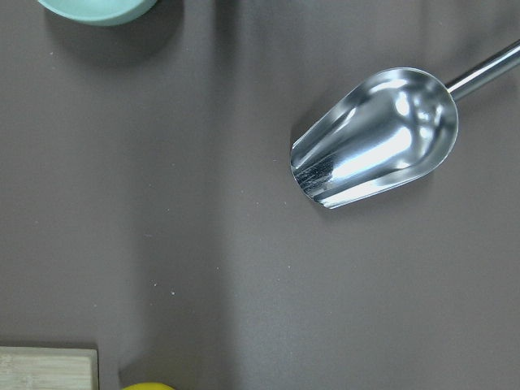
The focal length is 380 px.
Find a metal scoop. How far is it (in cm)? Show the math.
Position in the image: (375, 136)
Opposite edges: (390, 69), (431, 171)
Apparent span = sqrt((431 - 390)^2 + (171 - 69)^2) = 110 px
Physical span: about 9.6 cm
Distance from the camera = focal length * physical span / apparent span = 380 * 9.6 / 110 = 33.2 cm
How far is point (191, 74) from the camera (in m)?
0.362
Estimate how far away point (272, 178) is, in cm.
36.4
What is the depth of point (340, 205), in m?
0.355
